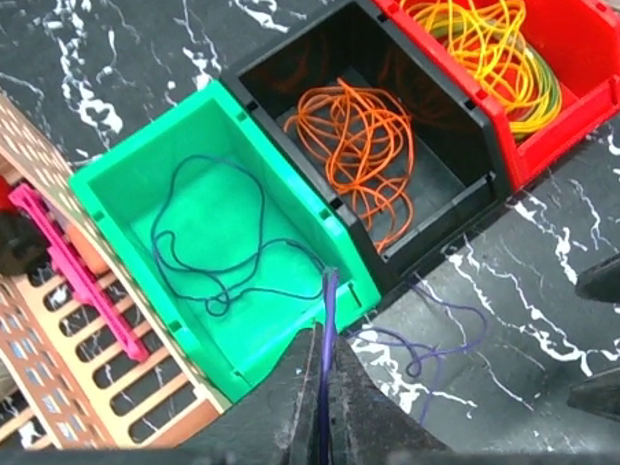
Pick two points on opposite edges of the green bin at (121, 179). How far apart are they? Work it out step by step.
Actual size ≈ 12.1 cm
Edges: (146, 295), (308, 182)
Size in pixels = √((308 − 146)² + (295 − 182)²) = 198 px
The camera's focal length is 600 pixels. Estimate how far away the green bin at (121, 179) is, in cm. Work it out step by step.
Distance from the camera = focal length × actual size / size in pixels = 600 × 12.1 / 198 = 36.7 cm
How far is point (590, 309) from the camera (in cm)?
42.7
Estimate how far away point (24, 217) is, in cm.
42.9
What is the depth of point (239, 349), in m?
0.423
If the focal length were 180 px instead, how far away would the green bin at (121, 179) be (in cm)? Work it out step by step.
Distance from the camera = focal length × actual size / size in pixels = 180 × 12.1 / 198 = 11.0 cm
